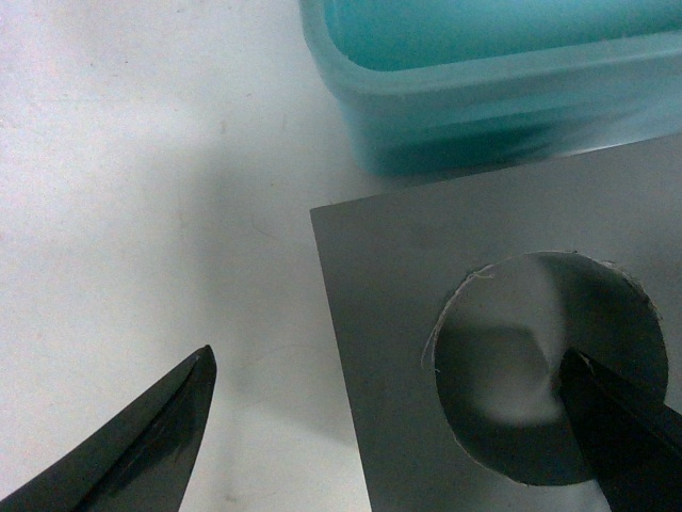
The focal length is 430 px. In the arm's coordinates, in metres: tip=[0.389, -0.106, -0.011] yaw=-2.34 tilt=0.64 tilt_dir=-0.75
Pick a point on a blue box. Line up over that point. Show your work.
Blue box: pixel (443, 84)
Going straight down, the gripper lands at: (378, 351)
Error right in the picture ≈ 0.010 m
Error up in the picture ≈ 0.053 m
Picture right, in the arm's axes = (cos(yaw), sin(yaw)) = (cos(-2.34), sin(-2.34)) = (-0.696, -0.718)
Picture up, in the arm's axes = (-sin(yaw), cos(yaw)) = (0.718, -0.696)
Move = error right * picture right + error up * picture up = 0.010 * (-0.696, -0.718) + 0.053 * (0.718, -0.696) = (0.031, -0.044) m
New position = tip + move = (0.389, -0.106) + (0.031, -0.044) = (0.420, -0.150) m
Distance to move = sqrt(0.031^2 + (-0.044)^2) = 0.054 m
Already lined up (within 0.02 m)? 0.054 >= 0.02, so no
